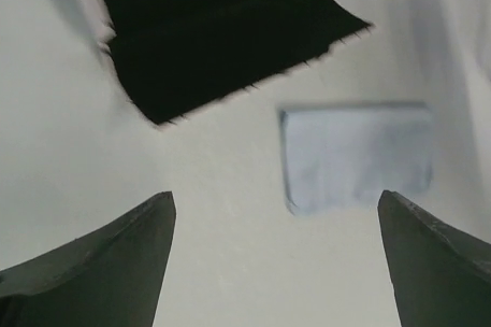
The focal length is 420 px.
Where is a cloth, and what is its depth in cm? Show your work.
Location: (346, 154)
Endpoints: (355, 106), (362, 205)
Size in the image = sqrt((362 - 355)**2 + (205 - 106)**2) = 99 px
Physical size ~ 7.2 cm
Depth = focal length * physical size / size in the image = 420 * 7.2 / 99 = 30.5 cm
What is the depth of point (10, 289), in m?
0.07
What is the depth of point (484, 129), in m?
0.39
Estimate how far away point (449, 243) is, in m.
0.09
